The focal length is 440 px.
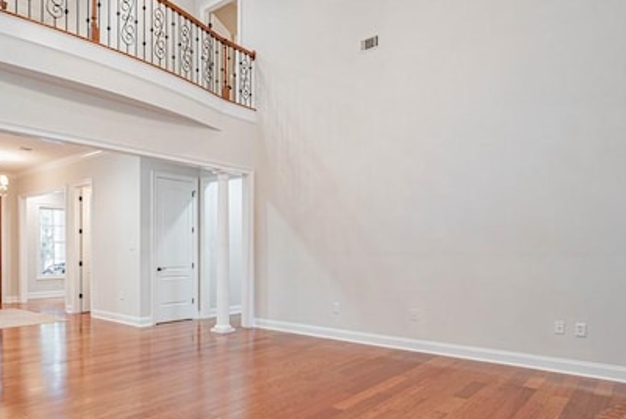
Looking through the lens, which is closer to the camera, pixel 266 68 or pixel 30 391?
pixel 30 391

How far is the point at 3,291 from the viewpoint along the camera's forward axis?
8776mm

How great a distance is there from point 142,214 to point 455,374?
484cm

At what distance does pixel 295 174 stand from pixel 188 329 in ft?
9.16

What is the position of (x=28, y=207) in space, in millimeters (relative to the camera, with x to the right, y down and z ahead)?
(-6570, -82, 9420)

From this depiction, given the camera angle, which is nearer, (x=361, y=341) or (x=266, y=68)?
(x=361, y=341)

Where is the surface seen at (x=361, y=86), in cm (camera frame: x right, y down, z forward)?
(55, -151, 596)

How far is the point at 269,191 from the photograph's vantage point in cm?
665

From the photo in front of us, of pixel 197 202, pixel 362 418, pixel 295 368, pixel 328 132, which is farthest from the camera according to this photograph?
pixel 197 202

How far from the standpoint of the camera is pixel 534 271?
4754mm

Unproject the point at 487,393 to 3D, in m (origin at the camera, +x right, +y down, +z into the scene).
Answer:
(1.42, 1.53, 3.80)

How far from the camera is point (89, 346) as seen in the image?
490cm

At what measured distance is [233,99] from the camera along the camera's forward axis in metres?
6.82

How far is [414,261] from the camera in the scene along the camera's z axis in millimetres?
5373

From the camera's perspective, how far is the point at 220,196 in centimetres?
629

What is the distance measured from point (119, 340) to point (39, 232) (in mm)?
6048

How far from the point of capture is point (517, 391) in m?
3.88

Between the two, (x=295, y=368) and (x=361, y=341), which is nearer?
(x=295, y=368)

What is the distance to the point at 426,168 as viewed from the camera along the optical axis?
540 cm

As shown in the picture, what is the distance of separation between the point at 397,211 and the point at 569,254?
1725 millimetres

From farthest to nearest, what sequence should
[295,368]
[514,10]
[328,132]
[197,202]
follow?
[197,202], [328,132], [514,10], [295,368]

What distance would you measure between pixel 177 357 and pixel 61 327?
2734mm

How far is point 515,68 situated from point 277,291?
389 centimetres
